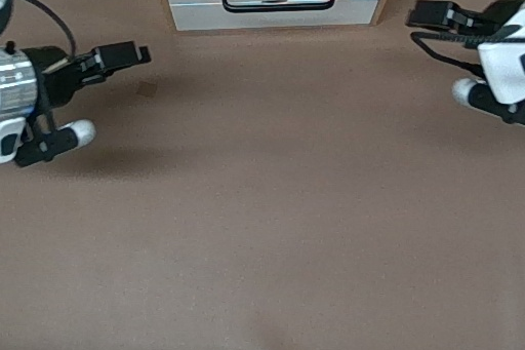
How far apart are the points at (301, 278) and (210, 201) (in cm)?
18.2
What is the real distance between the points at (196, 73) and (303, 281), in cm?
37.5
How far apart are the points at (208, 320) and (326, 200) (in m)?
0.25
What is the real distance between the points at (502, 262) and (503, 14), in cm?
49.6
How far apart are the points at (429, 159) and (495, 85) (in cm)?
45.7
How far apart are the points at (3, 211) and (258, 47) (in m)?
0.49
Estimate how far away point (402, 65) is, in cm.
112.4
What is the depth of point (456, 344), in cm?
98.4
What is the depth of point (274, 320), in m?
0.99
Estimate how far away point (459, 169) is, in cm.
106.7
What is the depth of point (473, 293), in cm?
100.7
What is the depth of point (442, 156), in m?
1.07
